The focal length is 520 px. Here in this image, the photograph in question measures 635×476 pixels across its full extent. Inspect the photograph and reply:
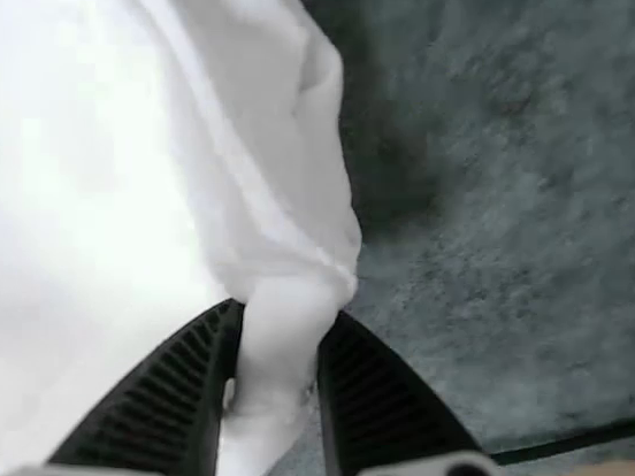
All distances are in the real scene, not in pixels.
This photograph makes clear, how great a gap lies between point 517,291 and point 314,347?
57 millimetres

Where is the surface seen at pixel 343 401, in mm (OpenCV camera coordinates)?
(5, 30, 97)

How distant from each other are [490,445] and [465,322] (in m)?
0.048

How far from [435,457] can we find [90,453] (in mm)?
54

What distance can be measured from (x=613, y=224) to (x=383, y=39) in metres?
0.071

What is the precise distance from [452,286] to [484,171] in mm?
32

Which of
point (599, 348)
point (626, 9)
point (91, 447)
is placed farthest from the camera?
point (599, 348)

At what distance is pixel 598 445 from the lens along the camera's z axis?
161 mm

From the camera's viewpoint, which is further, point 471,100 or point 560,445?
point 560,445

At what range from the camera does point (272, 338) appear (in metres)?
0.117

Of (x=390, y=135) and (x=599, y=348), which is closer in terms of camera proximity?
(x=390, y=135)

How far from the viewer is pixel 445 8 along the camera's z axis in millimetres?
104

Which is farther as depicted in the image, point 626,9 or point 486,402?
point 486,402

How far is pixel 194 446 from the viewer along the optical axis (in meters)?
0.085

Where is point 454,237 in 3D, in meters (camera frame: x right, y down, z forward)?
(0.034, 0.000, 0.130)

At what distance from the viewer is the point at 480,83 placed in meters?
0.112

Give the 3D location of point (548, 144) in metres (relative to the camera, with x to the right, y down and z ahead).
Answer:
(0.051, -0.021, 0.117)

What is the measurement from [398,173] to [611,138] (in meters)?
0.046

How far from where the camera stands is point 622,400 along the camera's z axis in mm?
153

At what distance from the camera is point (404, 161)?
0.399 feet

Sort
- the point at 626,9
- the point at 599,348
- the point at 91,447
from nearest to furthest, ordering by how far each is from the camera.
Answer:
the point at 91,447 → the point at 626,9 → the point at 599,348

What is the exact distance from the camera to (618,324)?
14.0 cm

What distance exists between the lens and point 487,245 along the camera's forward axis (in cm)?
13.1
